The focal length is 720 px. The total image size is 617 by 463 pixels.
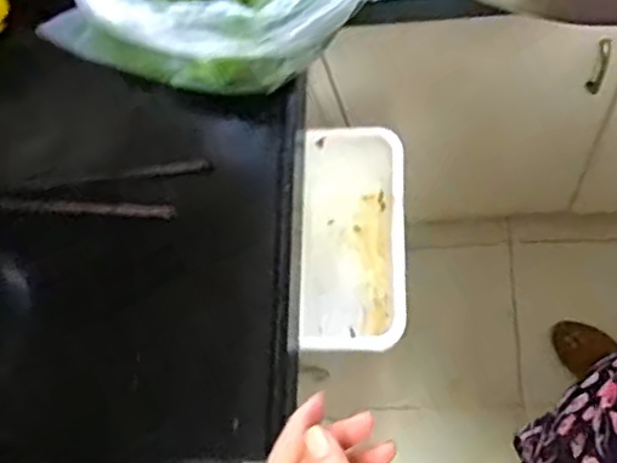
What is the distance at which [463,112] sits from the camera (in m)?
1.229

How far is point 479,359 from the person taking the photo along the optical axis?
1302mm

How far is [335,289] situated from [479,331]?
608 millimetres

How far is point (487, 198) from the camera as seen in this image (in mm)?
1294

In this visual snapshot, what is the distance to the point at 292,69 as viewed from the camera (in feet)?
2.059

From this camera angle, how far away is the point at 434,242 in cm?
131.1

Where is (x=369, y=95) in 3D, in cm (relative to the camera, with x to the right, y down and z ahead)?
(10.9, -23.5, 122.0)

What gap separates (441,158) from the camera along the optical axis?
1.264 metres

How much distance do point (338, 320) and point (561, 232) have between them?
0.678 metres

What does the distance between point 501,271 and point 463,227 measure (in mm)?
107

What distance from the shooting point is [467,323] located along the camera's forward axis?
51.45 inches

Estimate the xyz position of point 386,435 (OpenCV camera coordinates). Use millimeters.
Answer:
(136, 337, 1221)

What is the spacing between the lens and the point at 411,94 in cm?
122.0

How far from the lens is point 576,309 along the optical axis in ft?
4.294

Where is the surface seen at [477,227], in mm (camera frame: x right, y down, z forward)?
(319, -8, 1318)
